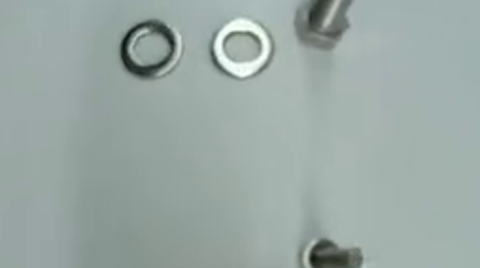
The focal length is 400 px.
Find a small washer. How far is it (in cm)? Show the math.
Location: (240, 25)
Edge pixels: (217, 32), (266, 64)
Span in the image = √((266 − 217)² + (64 − 32)²) = 59 px
Physical span ≈ 3.4 cm
Distance from the camera = focal length × physical span ÷ span in the image = 400 × 3.4 ÷ 59 = 23.1 cm
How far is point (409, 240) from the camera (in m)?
0.211
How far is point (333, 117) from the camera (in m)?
0.223
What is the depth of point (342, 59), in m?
0.235
